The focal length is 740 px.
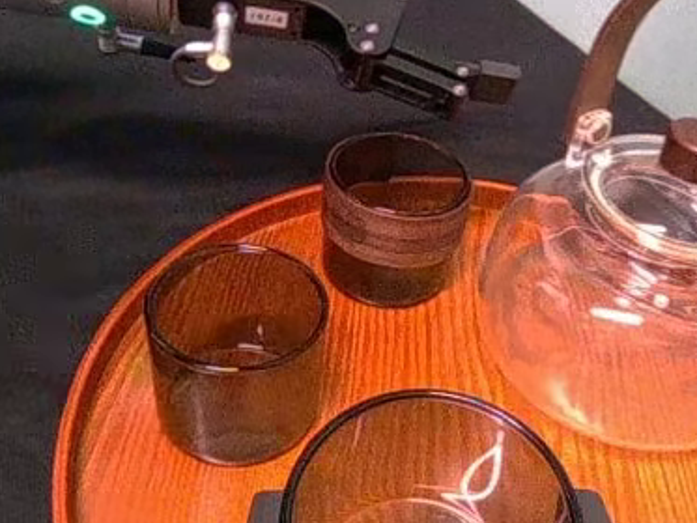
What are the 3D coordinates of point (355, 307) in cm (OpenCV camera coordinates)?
(0.4, 2.3, 36.1)

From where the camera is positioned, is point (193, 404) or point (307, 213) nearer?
point (193, 404)

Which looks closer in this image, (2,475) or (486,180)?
(2,475)

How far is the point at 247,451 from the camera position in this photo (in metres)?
0.28

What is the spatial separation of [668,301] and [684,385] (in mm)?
34

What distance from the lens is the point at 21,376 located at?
0.32 metres

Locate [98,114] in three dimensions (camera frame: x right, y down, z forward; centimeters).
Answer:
(-15.7, -9.2, 48.1)

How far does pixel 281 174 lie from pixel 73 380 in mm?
195

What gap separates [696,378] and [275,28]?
0.23m

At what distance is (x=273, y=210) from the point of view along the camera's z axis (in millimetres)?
397

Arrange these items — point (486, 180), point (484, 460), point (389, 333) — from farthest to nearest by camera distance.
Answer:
point (486, 180) → point (389, 333) → point (484, 460)

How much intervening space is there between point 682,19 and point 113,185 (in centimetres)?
41.7

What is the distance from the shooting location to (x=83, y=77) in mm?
515

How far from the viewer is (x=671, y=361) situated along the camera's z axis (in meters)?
0.27

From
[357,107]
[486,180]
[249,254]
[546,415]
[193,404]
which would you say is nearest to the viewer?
[193,404]

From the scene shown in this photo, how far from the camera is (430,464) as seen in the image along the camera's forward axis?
0.20 meters

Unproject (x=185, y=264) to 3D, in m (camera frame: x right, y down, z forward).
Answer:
(-0.062, 0.001, 0.286)

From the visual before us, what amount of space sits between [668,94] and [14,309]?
0.48 metres

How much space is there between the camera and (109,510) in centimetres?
26.7

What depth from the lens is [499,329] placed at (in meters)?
0.31

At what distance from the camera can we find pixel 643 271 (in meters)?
0.27

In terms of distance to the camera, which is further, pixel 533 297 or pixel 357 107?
pixel 357 107

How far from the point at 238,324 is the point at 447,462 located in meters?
0.15
